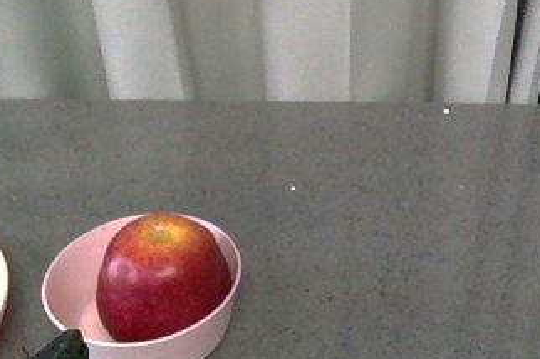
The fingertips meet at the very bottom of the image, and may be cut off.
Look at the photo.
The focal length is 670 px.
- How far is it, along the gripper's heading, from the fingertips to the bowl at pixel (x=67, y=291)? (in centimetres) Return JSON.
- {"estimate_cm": 25.5}
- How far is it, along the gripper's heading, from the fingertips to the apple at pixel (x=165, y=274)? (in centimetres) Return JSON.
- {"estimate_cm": 23.0}
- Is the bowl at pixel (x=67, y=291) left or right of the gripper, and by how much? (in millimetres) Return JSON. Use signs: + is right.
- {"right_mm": -160}
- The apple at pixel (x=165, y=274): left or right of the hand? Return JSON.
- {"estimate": "left"}
